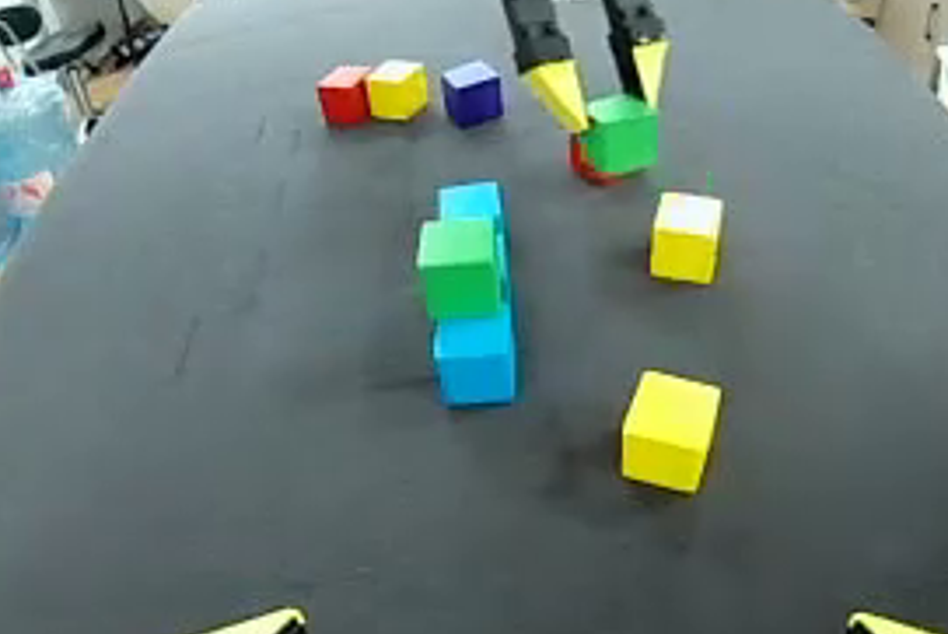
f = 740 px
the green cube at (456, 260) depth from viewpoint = 28.5 centimeters
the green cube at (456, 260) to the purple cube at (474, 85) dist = 21.2 centimeters
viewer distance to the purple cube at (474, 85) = 44.7 centimeters
